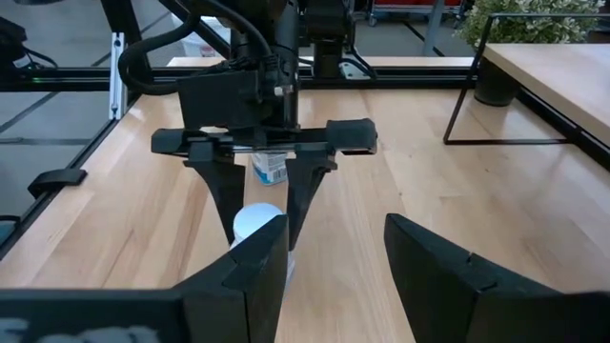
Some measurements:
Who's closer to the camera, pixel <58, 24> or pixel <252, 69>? pixel <252, 69>
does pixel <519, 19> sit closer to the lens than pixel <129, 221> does no
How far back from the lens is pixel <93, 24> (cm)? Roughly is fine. 358
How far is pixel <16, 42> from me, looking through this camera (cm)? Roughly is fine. 55
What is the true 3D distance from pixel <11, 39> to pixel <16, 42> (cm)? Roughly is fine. 1
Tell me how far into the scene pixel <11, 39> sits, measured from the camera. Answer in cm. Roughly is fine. 54
